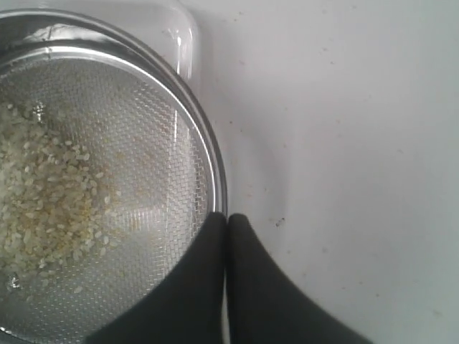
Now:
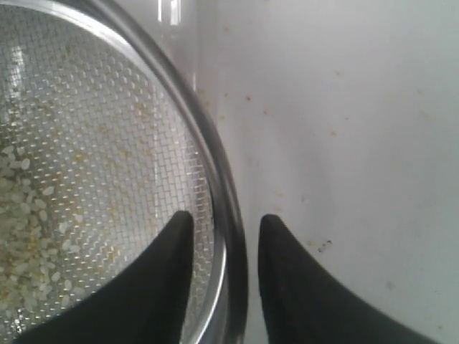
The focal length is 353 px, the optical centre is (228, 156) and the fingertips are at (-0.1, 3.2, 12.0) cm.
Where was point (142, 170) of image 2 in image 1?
[159, 166]
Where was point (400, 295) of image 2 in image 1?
[331, 257]
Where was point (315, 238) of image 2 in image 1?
[274, 216]
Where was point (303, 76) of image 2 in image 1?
[265, 109]
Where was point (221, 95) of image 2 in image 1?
[213, 119]
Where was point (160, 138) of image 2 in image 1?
[172, 146]
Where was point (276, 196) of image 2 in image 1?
[248, 187]
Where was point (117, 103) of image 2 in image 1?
[146, 124]
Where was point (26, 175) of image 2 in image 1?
[86, 165]
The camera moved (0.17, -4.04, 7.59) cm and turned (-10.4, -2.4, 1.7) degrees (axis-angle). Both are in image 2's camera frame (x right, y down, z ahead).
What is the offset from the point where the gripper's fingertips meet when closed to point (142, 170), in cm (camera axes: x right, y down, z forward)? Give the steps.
Match in image 1: (159, 166)
Lens distortion: small
With the camera's turn undone = (159, 166) rotated by (10.4, 2.4, -1.7) degrees = (173, 104)
Parallax in y = 104 − 170 = -66 px
Pixels from centre = 104 − 156 = -52 px
Depth = (focal length × move down − pixels from centre × move ahead) / parallax = (353 × (-4.04) − (-52) × 7.59) / (-66) = (-1426.12 − (-394.68)) / (-66) = -1031.44 / (-66) = 15.6 cm
Right of the camera = (x − centre x) × depth / focal length = (142 − 228) × 15.6 / 353 = -3.8 cm
Down from the camera = (y − centre y) × depth / focal length = (170 − 156) × 15.6 / 353 = 0.6 cm
Offset = (right, down, depth) − fingertips = (-3.8, 0.6, 15.6) − (-0.1, 3.2, 12.0) = (-3.7, -2.6, 3.6) cm
If I closed now, would that point be between the fingertips? no
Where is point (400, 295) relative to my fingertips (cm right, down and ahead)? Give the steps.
Match in image 1: (331, 257)
Lens distortion: small
With the camera's turn undone = (331, 257) rotated by (10.4, 2.4, -1.7) degrees = (345, 188)
Parallax in y = 188 − 295 = -107 px
Pixels from centre = 188 − 156 = 32 px
Depth = (focal length × move down − pixels from centre × move ahead) / parallax = (353 × (-4.04) − 32 × 7.59) / (-107) = (-1426.12 − 242.88) / (-107) = -1669 / (-107) = 15.6 cm
Right of the camera = (x − centre x) × depth / focal length = (400 − 228) × 15.6 / 353 = 7.6 cm
Down from the camera = (y − centre y) × depth / focal length = (295 − 156) × 15.6 / 353 = 6.1 cm
Offset = (right, down, depth) − fingertips = (7.6, 6.1, 15.6) − (-0.1, 3.2, 12.0) = (7.7, 2.9, 3.6) cm
If I closed now, would that point be between the fingertips? no
